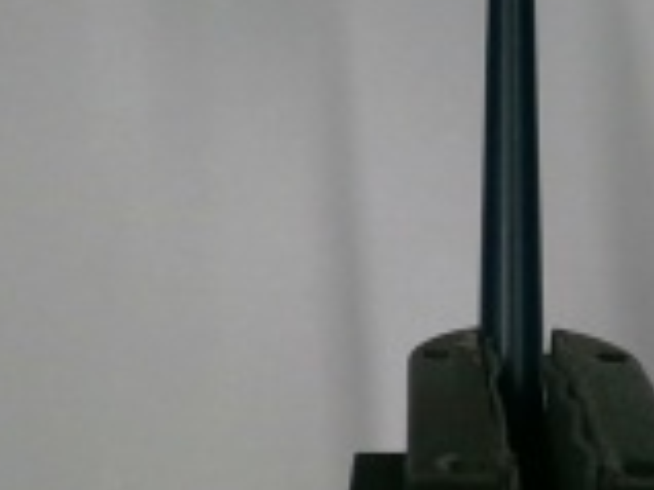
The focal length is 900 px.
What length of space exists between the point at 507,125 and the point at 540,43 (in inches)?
4.84

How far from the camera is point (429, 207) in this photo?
0.640 feet

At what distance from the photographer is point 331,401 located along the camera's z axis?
179mm

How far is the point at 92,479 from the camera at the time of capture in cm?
17.9

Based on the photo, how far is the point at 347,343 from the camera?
0.604 ft

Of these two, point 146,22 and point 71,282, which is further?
point 146,22

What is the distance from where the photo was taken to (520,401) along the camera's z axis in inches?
3.43

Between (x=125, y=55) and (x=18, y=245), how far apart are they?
52mm

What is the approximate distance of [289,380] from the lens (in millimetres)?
182

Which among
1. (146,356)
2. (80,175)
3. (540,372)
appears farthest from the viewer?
(80,175)

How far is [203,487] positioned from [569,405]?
0.111m

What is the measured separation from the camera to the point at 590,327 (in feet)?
0.585

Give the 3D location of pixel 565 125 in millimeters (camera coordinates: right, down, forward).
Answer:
(54, -27, 199)

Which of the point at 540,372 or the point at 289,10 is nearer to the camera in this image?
the point at 540,372

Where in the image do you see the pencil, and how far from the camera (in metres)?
(512,154), 0.094 metres

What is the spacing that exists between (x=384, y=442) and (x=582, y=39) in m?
0.105

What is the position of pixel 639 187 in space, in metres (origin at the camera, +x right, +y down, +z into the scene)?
(0.068, -0.013, 0.190)

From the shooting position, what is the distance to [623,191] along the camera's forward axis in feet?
0.625
